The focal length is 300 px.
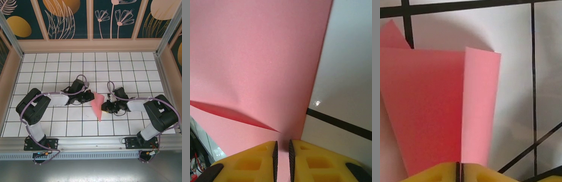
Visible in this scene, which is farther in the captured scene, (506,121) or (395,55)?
(506,121)

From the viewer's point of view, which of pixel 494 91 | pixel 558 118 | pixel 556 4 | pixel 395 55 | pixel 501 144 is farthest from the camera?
pixel 558 118

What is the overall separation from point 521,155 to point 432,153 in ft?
0.30

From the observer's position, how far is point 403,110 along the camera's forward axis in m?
0.12

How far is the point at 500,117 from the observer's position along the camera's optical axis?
0.18 metres

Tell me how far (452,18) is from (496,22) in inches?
1.37

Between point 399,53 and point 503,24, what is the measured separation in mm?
76

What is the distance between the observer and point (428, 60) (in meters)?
0.12

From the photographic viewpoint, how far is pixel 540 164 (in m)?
0.23

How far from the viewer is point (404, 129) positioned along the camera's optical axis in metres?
0.12

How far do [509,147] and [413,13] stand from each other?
10.8cm

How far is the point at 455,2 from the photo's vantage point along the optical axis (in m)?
0.14

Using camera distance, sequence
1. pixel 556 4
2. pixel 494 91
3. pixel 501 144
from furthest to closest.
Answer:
1. pixel 556 4
2. pixel 501 144
3. pixel 494 91

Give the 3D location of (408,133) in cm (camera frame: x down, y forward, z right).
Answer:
(1.7, 12.0, -2.5)

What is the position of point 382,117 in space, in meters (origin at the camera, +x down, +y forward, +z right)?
(0.010, 0.114, -0.034)

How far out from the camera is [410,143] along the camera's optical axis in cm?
12.1

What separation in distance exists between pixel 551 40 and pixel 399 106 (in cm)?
13.6

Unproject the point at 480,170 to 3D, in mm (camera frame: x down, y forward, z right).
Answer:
(22, 86, 3)

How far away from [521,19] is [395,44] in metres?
0.09

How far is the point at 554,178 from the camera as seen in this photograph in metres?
0.19

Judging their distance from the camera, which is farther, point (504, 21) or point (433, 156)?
point (504, 21)

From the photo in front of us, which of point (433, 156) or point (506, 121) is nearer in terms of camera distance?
point (433, 156)

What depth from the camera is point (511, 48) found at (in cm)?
17.5
